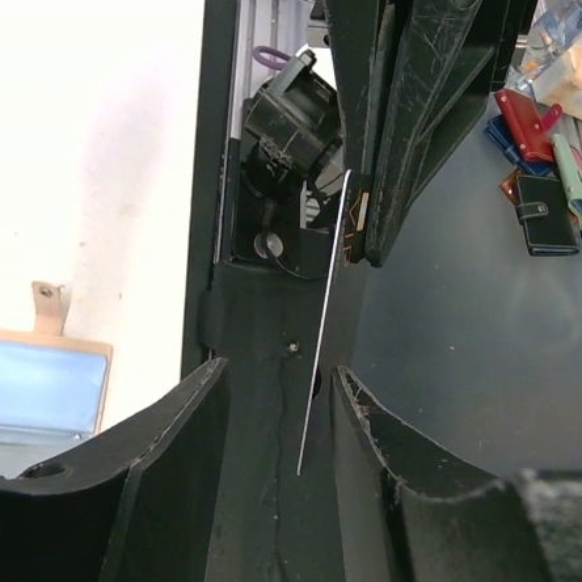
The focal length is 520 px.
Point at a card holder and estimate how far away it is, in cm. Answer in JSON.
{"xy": [543, 215], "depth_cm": 65.4}
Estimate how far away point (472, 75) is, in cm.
16.3
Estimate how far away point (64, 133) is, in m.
0.48
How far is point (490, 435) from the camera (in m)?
0.55
